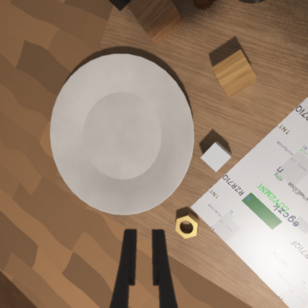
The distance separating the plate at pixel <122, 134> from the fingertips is 246 millimetres.
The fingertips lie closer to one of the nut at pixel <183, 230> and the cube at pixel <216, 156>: the cube.
